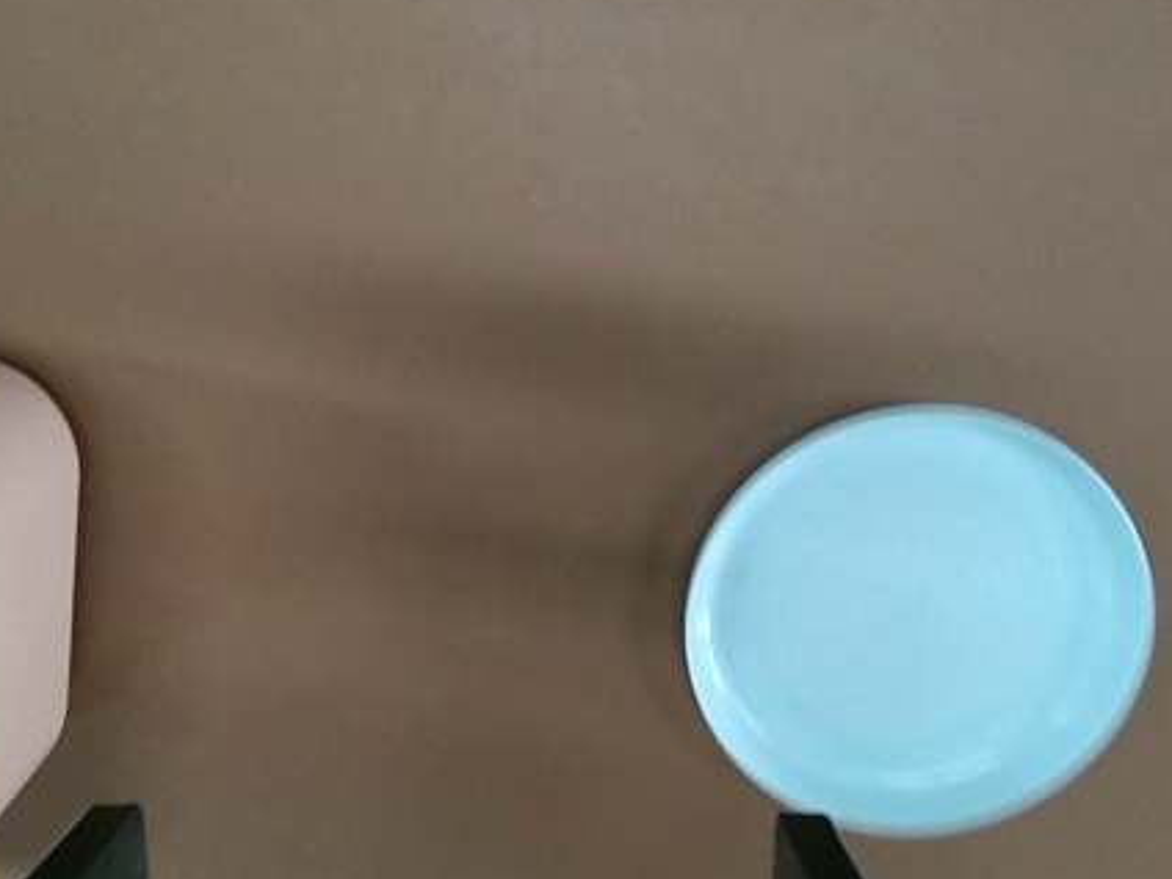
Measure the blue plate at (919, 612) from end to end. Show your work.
Physical size ≈ 18.6 cm
Endpoints: (686, 620), (1154, 620)
Apparent size = 1154 − 686 = 468 px
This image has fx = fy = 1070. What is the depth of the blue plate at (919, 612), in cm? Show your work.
Distance = focal length × physical size ÷ apparent size = 1070 × 18.6 ÷ 468 = 42.5 cm
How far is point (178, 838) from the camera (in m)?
0.501
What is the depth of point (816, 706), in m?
0.460
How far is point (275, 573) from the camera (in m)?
0.464
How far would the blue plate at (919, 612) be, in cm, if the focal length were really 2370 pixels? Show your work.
Distance = focal length × physical size ÷ apparent size = 2370 × 18.6 ÷ 468 = 94.2 cm
